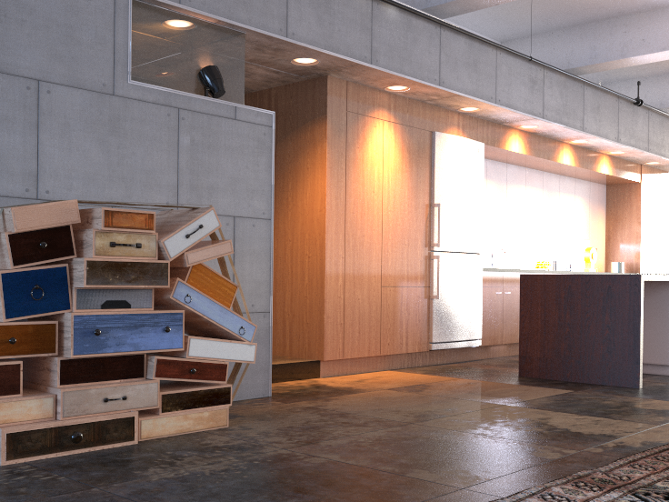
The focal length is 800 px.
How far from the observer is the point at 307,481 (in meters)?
3.47

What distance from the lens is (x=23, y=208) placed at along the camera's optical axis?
12.7 ft

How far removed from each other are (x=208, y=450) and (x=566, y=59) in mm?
7534

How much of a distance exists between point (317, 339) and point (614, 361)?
8.47 feet

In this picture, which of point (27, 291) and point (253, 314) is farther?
point (253, 314)

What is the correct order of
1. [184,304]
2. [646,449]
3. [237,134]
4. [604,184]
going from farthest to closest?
[604,184] > [237,134] > [184,304] > [646,449]

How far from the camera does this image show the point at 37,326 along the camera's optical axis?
3960 mm

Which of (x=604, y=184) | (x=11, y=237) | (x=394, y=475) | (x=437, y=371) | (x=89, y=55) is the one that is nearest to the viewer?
(x=394, y=475)

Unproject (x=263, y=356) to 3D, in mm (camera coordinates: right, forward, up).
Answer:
(-533, 5979, -792)

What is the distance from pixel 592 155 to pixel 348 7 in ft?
18.6

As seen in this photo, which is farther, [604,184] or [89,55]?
[604,184]

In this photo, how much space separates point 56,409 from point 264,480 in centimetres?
121

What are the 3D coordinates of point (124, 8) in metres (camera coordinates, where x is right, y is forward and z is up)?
(-1.34, 5.16, 1.54)

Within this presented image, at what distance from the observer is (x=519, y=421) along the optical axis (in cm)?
508

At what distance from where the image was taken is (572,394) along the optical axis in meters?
6.38

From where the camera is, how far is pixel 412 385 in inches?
268

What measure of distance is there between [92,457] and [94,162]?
193cm

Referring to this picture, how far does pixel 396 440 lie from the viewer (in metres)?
4.40

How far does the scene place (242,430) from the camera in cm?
463

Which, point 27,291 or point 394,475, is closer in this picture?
point 394,475

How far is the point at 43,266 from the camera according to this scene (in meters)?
4.01

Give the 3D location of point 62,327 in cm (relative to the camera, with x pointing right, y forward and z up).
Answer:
(-139, 409, -39)

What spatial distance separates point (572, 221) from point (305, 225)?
5.91m
